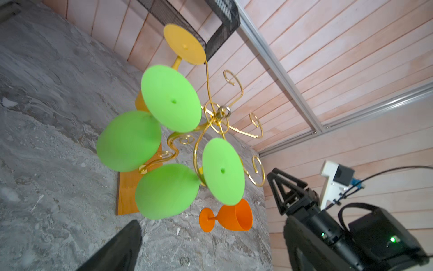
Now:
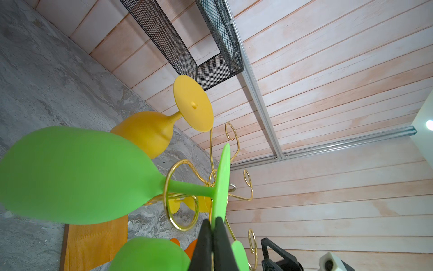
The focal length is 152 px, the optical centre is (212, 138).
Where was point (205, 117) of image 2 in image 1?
[197, 56]
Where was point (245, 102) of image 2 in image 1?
[263, 72]
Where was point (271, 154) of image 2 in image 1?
[309, 129]
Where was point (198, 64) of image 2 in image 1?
[206, 41]
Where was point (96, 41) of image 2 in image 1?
[129, 46]
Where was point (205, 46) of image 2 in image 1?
[210, 24]
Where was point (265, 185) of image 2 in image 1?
[306, 164]
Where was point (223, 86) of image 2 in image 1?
[237, 59]
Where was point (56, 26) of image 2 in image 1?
[103, 44]
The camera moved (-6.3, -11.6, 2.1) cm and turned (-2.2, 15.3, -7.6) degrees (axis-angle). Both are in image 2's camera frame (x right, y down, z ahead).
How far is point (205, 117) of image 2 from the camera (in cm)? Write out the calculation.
In image 1: (197, 56)
Lens distortion: small, but non-square pixels can throw off triangulation
Estimated depth ≈ 21.3 cm
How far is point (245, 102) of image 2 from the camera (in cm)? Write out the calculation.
In image 1: (263, 72)
Lens distortion: small, but non-square pixels can throw off triangulation
Estimated depth ≈ 61.3 cm
